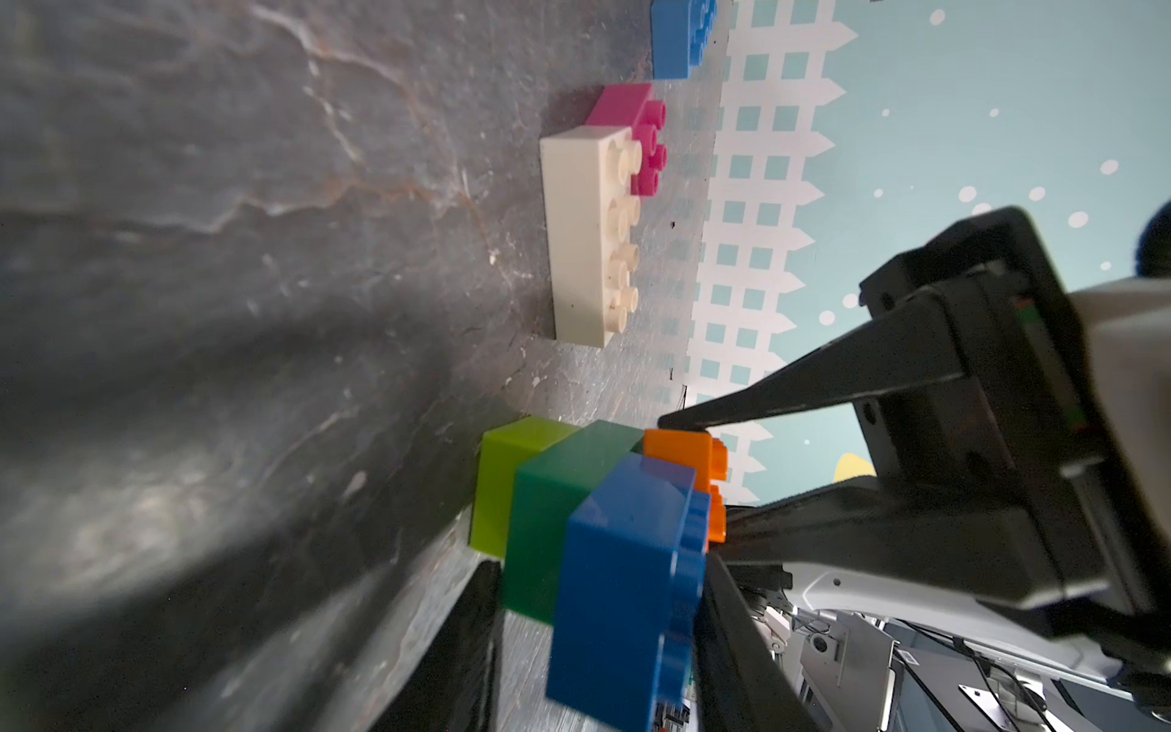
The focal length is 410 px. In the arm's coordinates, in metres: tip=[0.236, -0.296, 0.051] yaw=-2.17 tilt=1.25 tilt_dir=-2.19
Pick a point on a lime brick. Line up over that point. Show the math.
Lime brick: at (514, 443)
Going straight down, the gripper lands at: (547, 572)
Offset right in the image ≈ 0.020 m (measured parallel to the ground, though from here the point appears left of the landing spot)
Offset up in the image ≈ 0.017 m
Image right, in the arm's axes = (cos(yaw), sin(yaw)) = (cos(-2.17), sin(-2.17)) = (-0.564, -0.826)
Image up, in the arm's axes = (-sin(yaw), cos(yaw)) = (0.826, -0.564)
Move = offset right · image right + offset up · image up = 0.020 · (-0.564, -0.826) + 0.017 · (0.826, -0.564) = (0.003, -0.026) m
Target = tip + move = (0.236, -0.296) + (0.003, -0.026) = (0.239, -0.322) m
Length of the move = √(0.003² + (-0.026)²) = 0.026 m
Already lined up (within 0.02 m)? 0.026 ≥ 0.02, so no
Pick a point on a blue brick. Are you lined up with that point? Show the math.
Blue brick: at (619, 659)
Going straight down, the gripper lands at: (547, 572)
Offset right in the image ≈ -0.012 m (measured parallel to the ground, though from here the point appears right of the landing spot)
Offset up in the image ≈ -0.001 m
Image right, in the arm's axes = (cos(yaw), sin(yaw)) = (cos(-2.17), sin(-2.17)) = (-0.564, -0.826)
Image up, in the arm's axes = (-sin(yaw), cos(yaw)) = (0.826, -0.564)
Move = offset right · image right + offset up · image up = -0.012 · (-0.564, -0.826) + (-0.001) · (0.826, -0.564) = (0.006, 0.010) m
Target = tip + move = (0.236, -0.296) + (0.006, 0.010) = (0.242, -0.286) m
Length of the move = √(0.006² + 0.010²) = 0.012 m
Lined up (within 0.02 m)? 0.012 < 0.02, so yes
